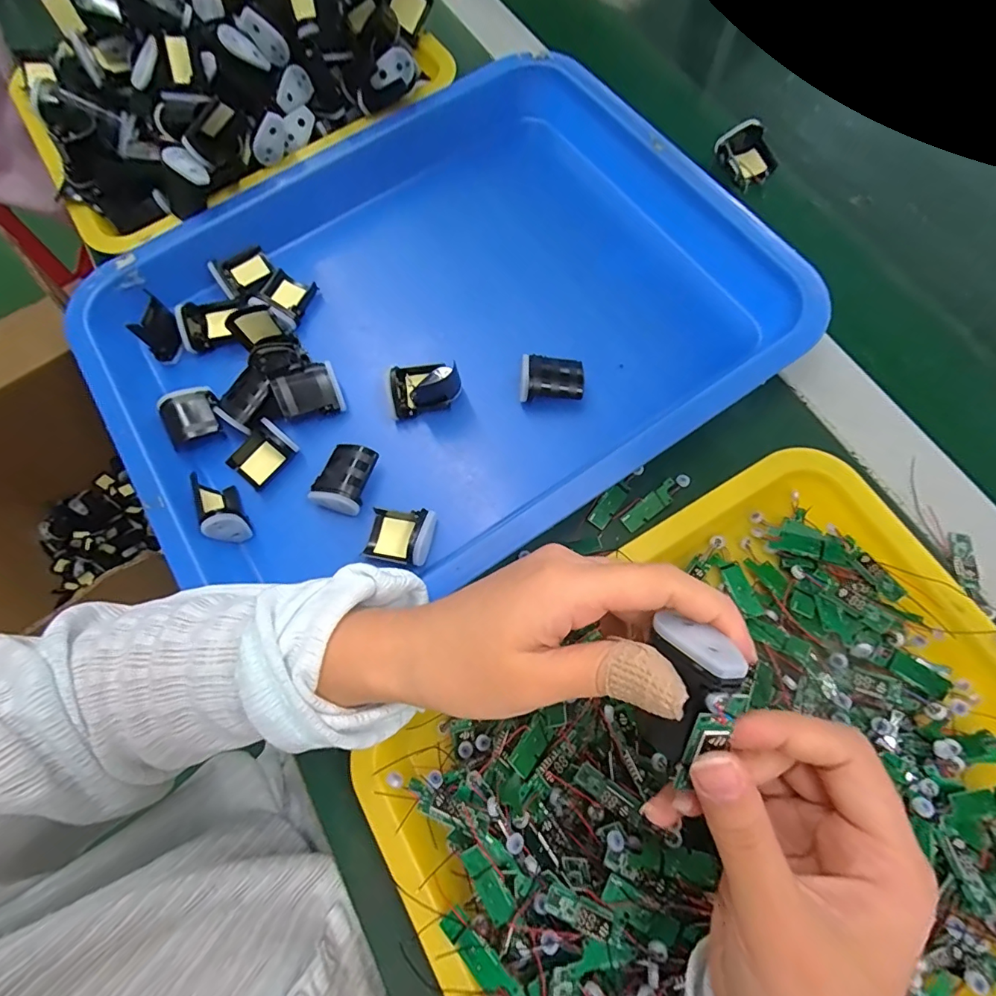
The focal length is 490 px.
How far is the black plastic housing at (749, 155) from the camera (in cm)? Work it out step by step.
Edges: (734, 126), (760, 184)
True span ≈ 5.3 cm
Span in the image = √((760 - 734)² + (184 - 126)²) = 64 px
Distance = focal length · true span / span in the image = 490 · 5.3 / 64 = 40.6 cm
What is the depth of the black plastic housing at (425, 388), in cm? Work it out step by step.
Edges: (389, 390), (461, 390)
True span ≈ 4.9 cm
Span in the image = 461 - 389 = 72 px
Distance = focal length · true span / span in the image = 490 · 4.9 / 72 = 33.3 cm
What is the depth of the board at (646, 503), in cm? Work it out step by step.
Edges: (624, 527), (677, 484)
True span ≈ 4.4 cm
Span in the image = √((677 - 624)² + (527 - 484)²) = 68 px
Distance = focal length · true span / span in the image = 490 · 4.4 / 68 = 31.7 cm
